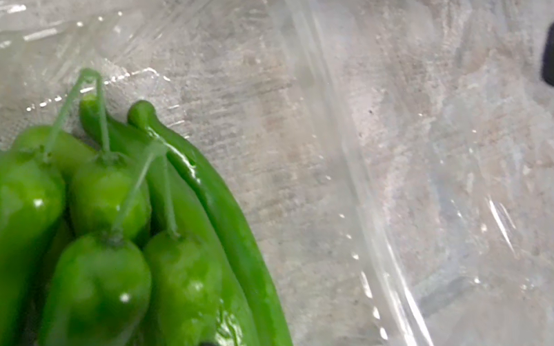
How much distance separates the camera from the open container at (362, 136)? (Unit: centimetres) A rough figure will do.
Close to 24 cm.
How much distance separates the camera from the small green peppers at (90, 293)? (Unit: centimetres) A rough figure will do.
Close to 10 cm.
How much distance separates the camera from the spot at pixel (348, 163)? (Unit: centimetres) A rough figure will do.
Close to 23 cm.
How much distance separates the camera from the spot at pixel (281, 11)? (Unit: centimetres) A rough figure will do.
Close to 22 cm.
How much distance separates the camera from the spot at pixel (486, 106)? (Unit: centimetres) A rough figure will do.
Close to 31 cm.
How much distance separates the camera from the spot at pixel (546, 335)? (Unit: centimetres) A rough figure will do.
Close to 32 cm.
